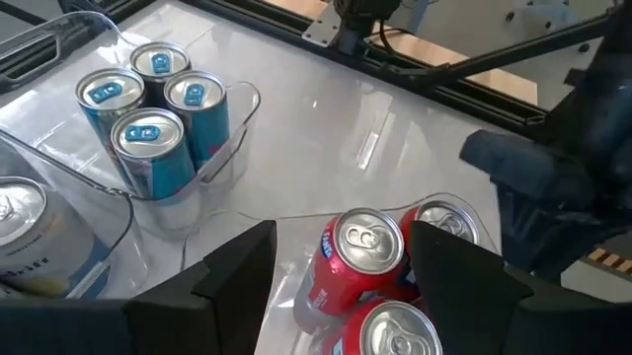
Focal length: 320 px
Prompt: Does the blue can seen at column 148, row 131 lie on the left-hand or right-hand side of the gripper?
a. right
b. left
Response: b. left

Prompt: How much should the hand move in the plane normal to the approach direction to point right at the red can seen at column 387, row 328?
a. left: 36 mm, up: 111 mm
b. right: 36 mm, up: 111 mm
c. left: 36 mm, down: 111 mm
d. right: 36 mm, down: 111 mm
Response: d. right: 36 mm, down: 111 mm

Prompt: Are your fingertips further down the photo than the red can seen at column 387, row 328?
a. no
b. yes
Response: a. no

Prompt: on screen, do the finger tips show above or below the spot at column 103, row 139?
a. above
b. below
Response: b. below

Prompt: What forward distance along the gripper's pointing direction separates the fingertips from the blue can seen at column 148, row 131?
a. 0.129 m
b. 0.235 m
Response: a. 0.129 m

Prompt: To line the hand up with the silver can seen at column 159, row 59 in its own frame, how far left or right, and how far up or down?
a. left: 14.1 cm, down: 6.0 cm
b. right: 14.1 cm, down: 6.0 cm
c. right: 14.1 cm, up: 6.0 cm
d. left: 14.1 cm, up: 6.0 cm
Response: d. left: 14.1 cm, up: 6.0 cm

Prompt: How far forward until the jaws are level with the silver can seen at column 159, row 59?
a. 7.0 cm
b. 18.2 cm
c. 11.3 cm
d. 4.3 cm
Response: b. 18.2 cm

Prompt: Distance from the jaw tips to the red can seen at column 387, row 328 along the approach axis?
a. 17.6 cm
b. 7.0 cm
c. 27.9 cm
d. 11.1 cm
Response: b. 7.0 cm

